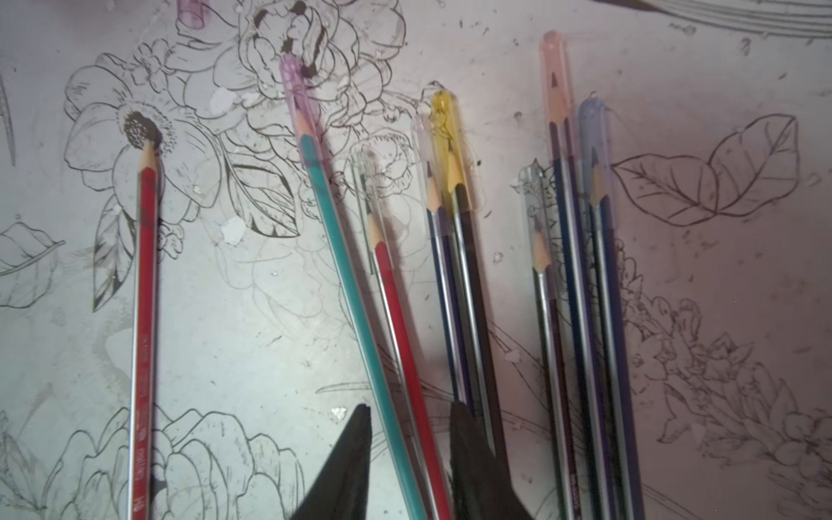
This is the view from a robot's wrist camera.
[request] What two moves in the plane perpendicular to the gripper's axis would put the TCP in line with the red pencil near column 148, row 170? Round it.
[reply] left by 12 centimetres; up by 6 centimetres
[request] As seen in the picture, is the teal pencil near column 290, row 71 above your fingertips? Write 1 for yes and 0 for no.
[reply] 1
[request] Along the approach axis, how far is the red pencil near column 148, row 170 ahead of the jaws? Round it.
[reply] 7 centimetres
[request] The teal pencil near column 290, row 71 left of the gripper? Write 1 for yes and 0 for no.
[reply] 1
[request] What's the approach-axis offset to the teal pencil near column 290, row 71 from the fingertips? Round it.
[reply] 9 centimetres
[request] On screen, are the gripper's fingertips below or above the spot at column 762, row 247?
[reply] below
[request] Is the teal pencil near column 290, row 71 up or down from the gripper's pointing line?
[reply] up
